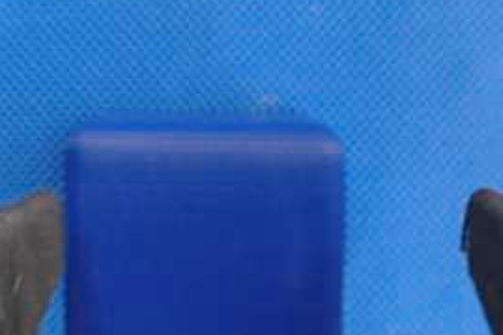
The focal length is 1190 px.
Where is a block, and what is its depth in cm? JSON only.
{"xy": [204, 253], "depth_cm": 16.5}
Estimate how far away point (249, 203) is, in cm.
16.5
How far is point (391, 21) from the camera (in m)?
0.203
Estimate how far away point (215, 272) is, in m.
0.166
